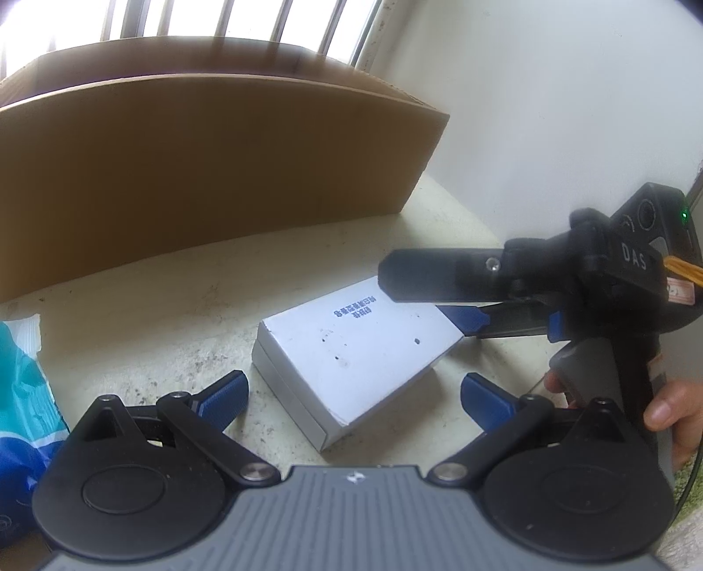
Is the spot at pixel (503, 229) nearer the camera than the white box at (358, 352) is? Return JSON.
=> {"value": false}
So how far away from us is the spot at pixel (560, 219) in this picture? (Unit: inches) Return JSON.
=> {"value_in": 19.1}
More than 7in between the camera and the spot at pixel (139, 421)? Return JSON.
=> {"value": false}
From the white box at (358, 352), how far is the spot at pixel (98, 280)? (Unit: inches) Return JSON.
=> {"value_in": 6.5}
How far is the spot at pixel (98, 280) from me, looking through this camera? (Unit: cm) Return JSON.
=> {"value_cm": 15.6}
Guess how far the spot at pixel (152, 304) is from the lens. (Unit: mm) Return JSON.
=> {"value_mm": 163}
